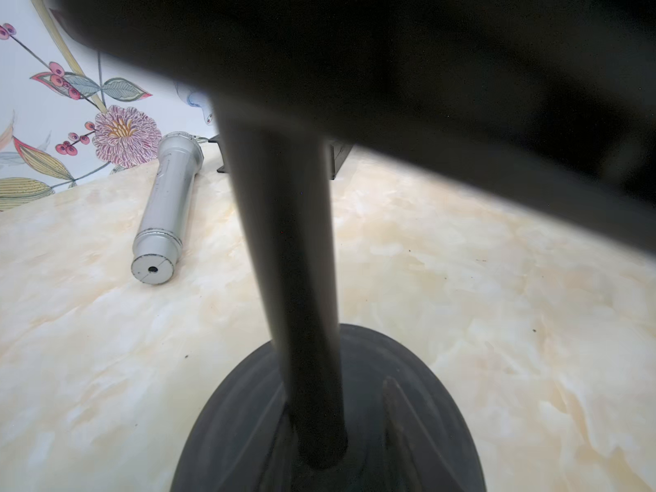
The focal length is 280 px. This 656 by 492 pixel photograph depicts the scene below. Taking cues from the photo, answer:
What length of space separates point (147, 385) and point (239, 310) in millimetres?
57

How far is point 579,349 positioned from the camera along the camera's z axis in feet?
0.465

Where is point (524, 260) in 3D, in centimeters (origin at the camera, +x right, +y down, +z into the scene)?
(14.5, 1.0, 19.6)

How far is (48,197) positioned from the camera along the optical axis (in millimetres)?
361

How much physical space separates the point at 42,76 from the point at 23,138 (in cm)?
7.3

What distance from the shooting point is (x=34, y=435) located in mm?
136

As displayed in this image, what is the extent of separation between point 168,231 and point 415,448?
0.214 m

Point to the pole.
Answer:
(291, 256)

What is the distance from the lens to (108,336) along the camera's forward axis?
0.176 m

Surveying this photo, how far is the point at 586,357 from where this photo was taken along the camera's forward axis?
13.8 cm

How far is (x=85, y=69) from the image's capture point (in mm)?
370

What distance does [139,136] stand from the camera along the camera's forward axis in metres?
0.440

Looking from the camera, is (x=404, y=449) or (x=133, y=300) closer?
(x=404, y=449)

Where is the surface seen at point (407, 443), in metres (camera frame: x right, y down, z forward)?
(0.019, 0.045, 0.067)

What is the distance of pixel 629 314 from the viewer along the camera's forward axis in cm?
15.5

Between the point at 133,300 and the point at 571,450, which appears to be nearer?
the point at 571,450

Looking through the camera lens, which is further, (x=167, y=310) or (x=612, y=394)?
(x=167, y=310)
